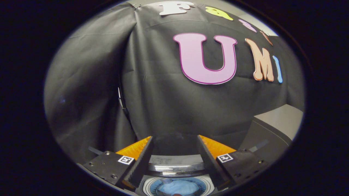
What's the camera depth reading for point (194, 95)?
0.309m

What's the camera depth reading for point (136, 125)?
0.340m

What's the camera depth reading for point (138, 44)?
0.246m

